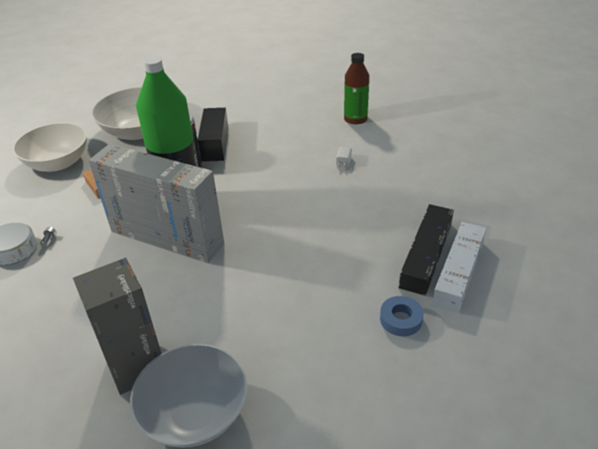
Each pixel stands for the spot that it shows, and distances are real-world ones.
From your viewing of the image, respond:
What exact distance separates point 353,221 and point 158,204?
36.6cm

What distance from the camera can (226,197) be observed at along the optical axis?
119.7 cm

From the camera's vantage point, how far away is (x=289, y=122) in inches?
55.50

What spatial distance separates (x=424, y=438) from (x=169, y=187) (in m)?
0.545

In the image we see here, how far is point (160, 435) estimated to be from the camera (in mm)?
780

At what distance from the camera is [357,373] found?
0.866 meters

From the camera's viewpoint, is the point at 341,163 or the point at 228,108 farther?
the point at 228,108

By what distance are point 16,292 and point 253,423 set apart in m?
0.495

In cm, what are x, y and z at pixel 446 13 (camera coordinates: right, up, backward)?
(47.1, 67.2, -188.2)

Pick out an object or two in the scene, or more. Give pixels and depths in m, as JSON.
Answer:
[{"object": "bottle", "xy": [356, 90], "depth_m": 1.335}, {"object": "block", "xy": [213, 134], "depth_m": 1.276}]

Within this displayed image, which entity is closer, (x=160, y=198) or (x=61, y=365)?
(x=61, y=365)

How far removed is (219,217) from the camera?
1044mm

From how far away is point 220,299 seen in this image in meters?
0.985

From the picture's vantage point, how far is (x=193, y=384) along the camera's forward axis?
0.855 metres

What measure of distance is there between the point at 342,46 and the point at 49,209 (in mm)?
963

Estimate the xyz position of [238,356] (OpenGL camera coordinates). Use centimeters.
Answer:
(-9.1, -20.1, -89.6)

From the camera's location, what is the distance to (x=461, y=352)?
2.915 feet

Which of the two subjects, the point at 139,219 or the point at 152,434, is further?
the point at 139,219
